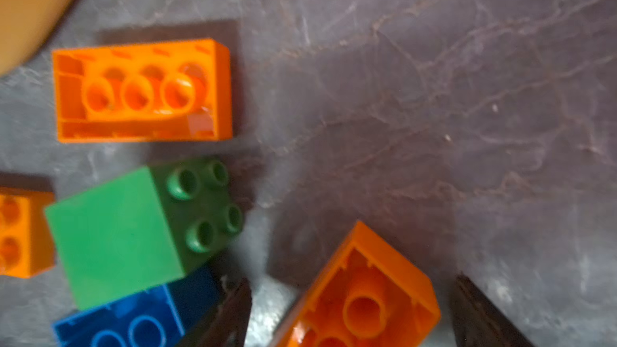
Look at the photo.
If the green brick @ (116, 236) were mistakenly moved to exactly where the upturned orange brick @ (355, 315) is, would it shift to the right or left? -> Right.
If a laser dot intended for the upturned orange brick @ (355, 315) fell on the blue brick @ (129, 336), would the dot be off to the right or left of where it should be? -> Left.
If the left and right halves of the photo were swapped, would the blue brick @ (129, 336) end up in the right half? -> Yes.
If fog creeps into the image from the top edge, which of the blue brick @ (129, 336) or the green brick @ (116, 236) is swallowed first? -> The green brick.
